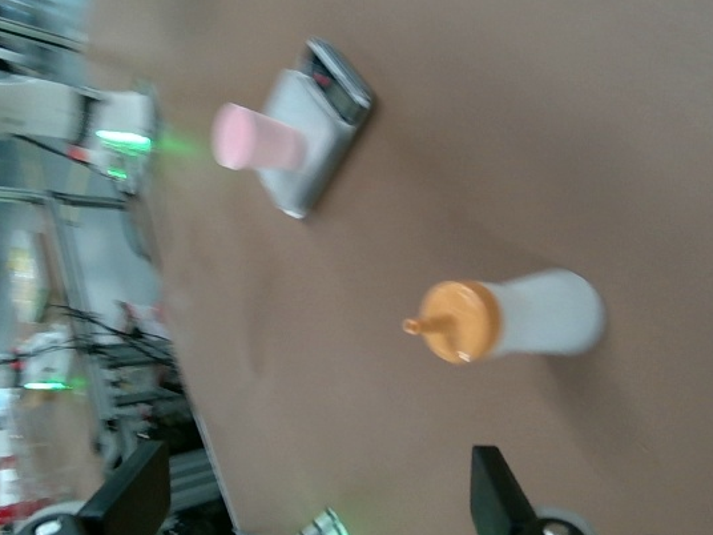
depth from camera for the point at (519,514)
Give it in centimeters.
11.3 cm.
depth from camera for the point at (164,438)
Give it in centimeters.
164.9 cm.
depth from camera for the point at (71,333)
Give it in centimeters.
163.7 cm.
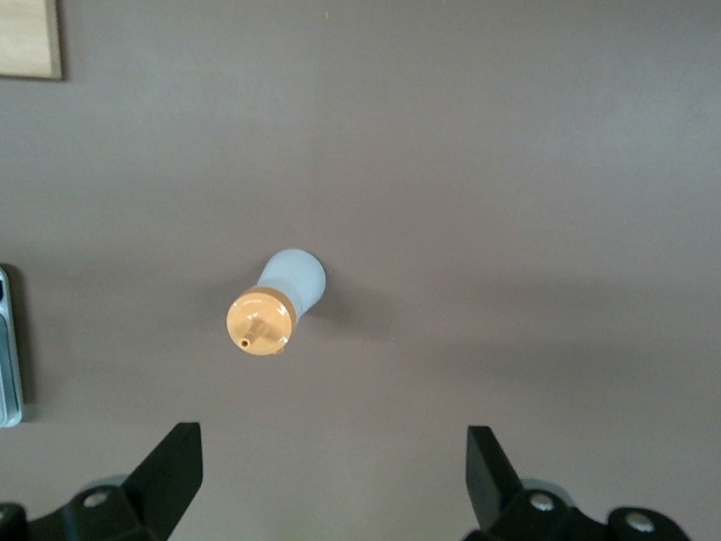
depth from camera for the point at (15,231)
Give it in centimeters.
52.0 cm.
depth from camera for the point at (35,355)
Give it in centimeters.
55.3 cm.
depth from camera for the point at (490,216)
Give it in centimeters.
49.2 cm.
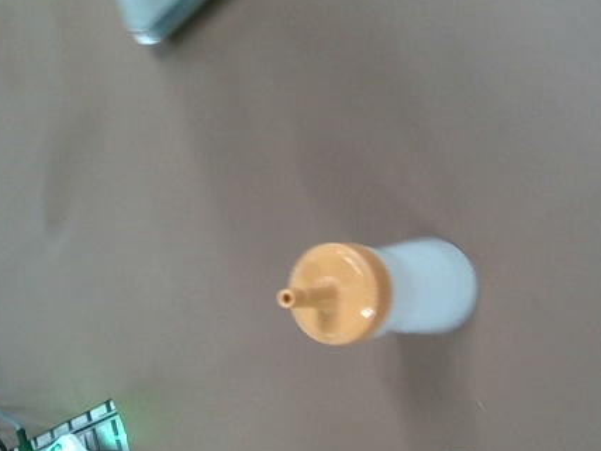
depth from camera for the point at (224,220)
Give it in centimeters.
53.6 cm.
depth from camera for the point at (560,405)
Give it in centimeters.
35.0 cm.
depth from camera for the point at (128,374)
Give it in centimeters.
59.3 cm.
